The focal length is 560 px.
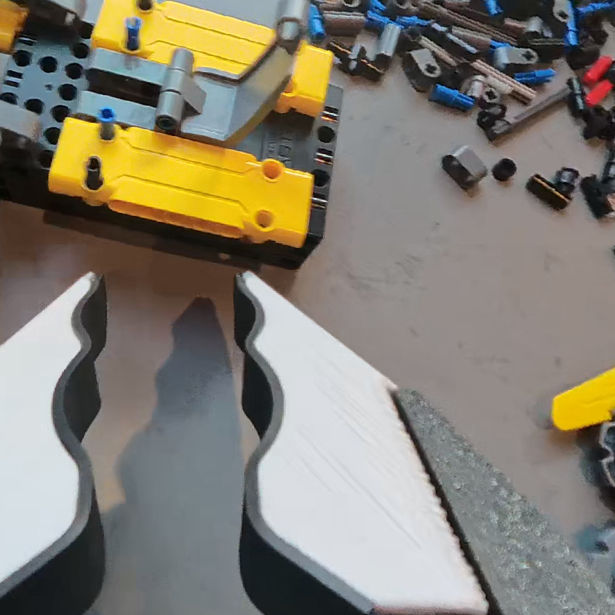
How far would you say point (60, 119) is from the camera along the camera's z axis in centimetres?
16.2

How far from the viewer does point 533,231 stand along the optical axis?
0.764 ft

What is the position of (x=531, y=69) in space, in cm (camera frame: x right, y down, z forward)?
(8.2, -9.4, 25.5)

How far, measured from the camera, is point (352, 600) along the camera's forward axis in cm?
6.5

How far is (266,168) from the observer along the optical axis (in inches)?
6.58

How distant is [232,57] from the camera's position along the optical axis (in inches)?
6.85

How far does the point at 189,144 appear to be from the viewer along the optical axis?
160 millimetres

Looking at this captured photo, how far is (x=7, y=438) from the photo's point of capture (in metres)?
0.08

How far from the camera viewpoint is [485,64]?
247 millimetres

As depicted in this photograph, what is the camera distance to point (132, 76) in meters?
0.16
